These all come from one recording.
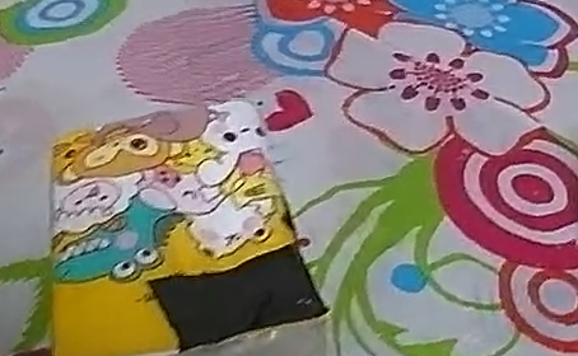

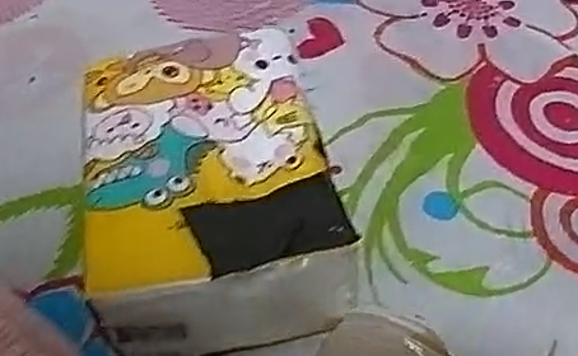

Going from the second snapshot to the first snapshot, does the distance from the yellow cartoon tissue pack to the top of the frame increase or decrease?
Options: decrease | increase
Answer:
increase
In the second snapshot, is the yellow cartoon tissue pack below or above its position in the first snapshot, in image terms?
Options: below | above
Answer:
above
